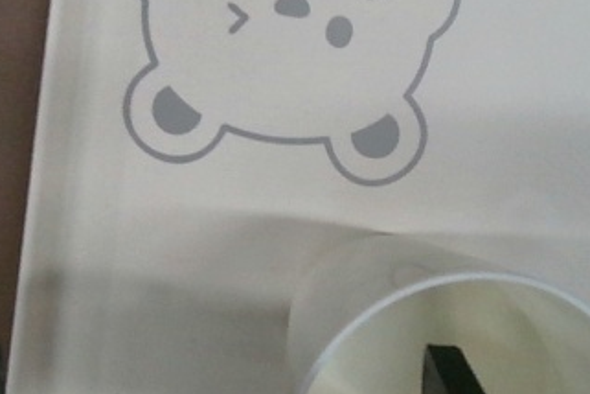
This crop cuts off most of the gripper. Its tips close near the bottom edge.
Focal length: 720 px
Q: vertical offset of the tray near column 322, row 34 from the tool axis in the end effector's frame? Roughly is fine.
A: 8 cm up
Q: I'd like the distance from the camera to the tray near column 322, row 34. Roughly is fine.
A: 22 cm
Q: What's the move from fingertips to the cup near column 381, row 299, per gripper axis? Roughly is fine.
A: 4 cm to the right, then 2 cm up, then 0 cm back
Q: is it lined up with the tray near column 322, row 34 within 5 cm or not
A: no
